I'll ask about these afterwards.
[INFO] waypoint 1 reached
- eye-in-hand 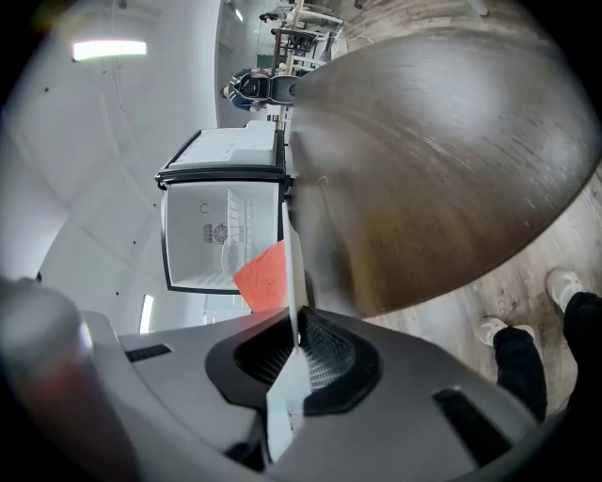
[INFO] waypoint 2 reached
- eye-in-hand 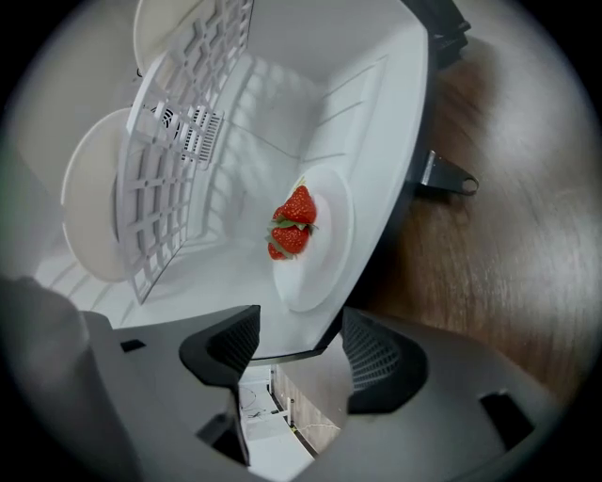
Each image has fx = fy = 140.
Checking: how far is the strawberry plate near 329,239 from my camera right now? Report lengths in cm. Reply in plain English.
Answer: Measured from the camera, the strawberry plate near 329,239 is 13.0 centimetres away.
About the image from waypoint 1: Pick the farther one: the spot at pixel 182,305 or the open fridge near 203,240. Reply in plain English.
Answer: Out of the spot at pixel 182,305 and the open fridge near 203,240, the one further from the camera is the spot at pixel 182,305.
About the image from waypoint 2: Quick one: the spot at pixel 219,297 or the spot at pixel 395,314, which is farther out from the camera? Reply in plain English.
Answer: Comparing the spot at pixel 395,314 with the spot at pixel 219,297, the object at greater depth is the spot at pixel 219,297.
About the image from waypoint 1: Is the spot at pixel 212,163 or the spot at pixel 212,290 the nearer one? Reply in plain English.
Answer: Comparing how far the spot at pixel 212,163 and the spot at pixel 212,290 are from the camera, the nearer is the spot at pixel 212,163.
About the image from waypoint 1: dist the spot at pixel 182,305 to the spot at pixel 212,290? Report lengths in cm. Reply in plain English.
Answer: Measured in 3D, the distance from the spot at pixel 182,305 to the spot at pixel 212,290 is 353.4 centimetres.
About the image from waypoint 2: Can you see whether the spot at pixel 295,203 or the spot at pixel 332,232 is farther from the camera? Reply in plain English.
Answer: Between the spot at pixel 295,203 and the spot at pixel 332,232, the greater distance from the camera belongs to the spot at pixel 295,203.
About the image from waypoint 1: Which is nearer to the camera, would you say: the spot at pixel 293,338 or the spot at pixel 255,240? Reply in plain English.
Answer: For the spot at pixel 293,338 versus the spot at pixel 255,240, closer to the camera is the spot at pixel 293,338.
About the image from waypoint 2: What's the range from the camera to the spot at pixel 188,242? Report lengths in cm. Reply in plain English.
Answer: From the lens, the spot at pixel 188,242 is about 20.7 centimetres away.
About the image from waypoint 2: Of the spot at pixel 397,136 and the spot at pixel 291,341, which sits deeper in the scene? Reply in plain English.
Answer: Given the spot at pixel 397,136 and the spot at pixel 291,341, the farther one from the lens is the spot at pixel 291,341.
